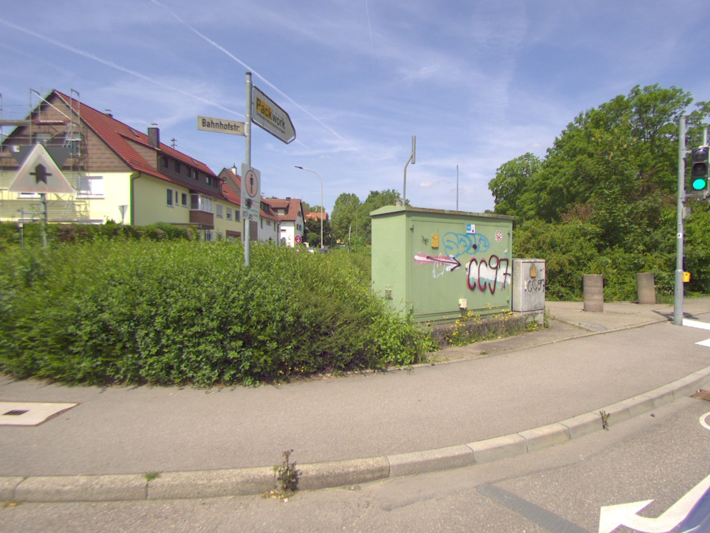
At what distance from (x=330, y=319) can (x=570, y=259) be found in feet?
45.4

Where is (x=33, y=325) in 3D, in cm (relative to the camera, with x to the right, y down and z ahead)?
(-325, 57, 464)

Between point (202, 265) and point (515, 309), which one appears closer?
point (202, 265)

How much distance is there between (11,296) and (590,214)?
18.5 m

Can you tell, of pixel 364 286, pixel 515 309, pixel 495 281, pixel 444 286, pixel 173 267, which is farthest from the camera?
pixel 515 309

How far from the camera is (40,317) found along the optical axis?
474 centimetres

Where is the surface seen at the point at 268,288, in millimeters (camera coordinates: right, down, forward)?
(-953, 232, 4937)

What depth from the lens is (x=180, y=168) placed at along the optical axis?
3689cm

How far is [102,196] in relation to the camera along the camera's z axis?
29669mm

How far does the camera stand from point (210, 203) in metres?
40.6

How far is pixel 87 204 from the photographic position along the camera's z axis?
2979cm

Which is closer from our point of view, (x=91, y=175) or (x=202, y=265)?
(x=202, y=265)

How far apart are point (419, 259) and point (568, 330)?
353 cm

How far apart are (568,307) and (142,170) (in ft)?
92.7

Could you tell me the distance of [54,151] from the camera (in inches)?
1172

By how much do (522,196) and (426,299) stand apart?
181 feet

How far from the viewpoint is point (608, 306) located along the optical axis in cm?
1258

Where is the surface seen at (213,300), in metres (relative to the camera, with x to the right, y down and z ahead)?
(-1.46, 0.34, 4.68)

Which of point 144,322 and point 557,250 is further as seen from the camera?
point 557,250

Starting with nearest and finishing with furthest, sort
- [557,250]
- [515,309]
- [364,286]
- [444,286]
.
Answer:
[364,286] → [444,286] → [515,309] → [557,250]

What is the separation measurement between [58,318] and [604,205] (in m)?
17.6

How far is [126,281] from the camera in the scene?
187 inches

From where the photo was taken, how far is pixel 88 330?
180 inches
